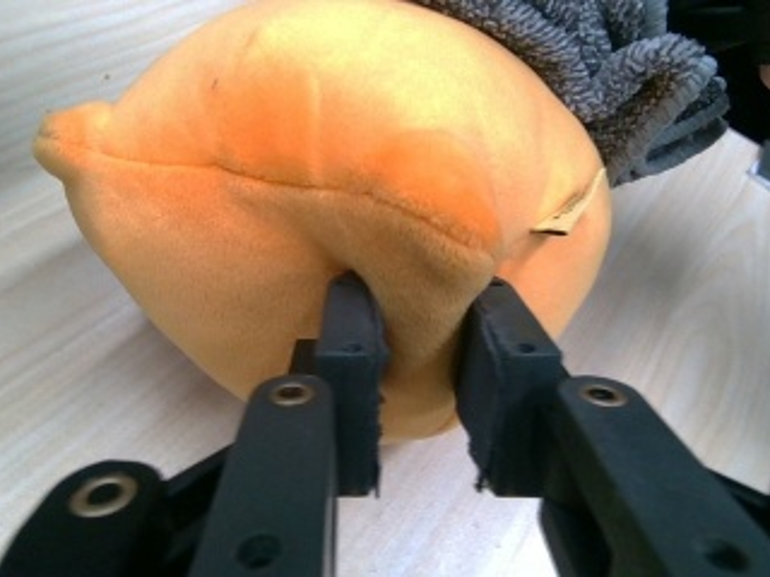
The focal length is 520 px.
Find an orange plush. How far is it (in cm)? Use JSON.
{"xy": [338, 138], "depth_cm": 9.1}
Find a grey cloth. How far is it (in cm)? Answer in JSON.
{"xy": [626, 73], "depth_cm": 13.4}
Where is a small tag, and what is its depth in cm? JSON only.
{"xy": [557, 224], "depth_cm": 10.0}
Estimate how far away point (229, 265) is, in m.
0.10
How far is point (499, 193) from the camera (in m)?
0.09
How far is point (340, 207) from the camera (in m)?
0.09
